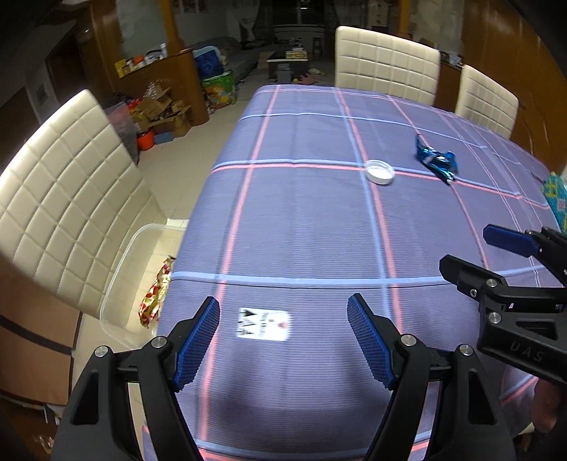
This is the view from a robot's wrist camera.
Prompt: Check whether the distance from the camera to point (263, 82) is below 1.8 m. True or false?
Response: false

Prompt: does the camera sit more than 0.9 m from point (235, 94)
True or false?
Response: true

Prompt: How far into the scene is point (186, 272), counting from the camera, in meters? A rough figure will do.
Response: 0.20 m

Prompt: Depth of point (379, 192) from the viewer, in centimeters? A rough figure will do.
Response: 25 cm

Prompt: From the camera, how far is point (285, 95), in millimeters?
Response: 439 mm

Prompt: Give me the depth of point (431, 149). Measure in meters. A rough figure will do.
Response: 0.26 m

